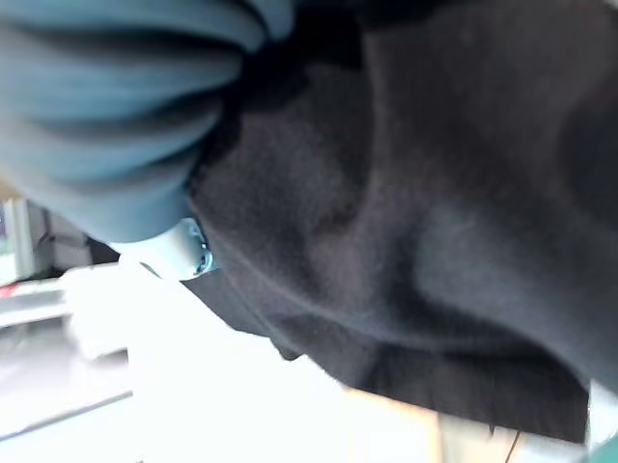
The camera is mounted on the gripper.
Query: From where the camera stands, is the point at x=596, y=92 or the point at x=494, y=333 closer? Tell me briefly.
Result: Closer: the point at x=596, y=92
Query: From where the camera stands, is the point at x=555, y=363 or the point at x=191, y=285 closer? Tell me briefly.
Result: Closer: the point at x=555, y=363
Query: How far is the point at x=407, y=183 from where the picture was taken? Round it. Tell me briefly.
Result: Maybe 5 cm.
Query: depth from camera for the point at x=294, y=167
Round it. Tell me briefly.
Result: The camera is 6 cm from the point at x=294, y=167.
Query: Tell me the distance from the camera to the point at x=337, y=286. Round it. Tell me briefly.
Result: It's about 6 cm away.
